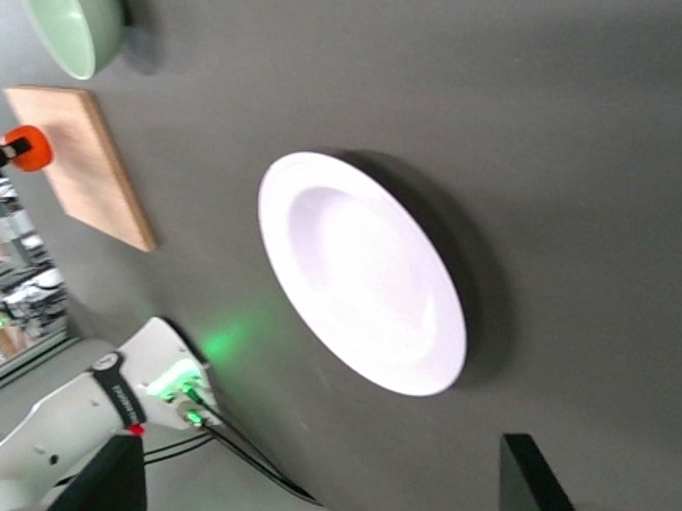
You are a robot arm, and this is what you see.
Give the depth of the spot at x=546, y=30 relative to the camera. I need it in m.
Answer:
0.295
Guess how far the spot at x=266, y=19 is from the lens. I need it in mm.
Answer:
447
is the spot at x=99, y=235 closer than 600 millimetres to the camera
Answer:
no
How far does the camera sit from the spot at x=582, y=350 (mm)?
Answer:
386
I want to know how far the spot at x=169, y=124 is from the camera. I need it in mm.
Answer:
654
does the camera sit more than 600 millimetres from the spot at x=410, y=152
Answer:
no
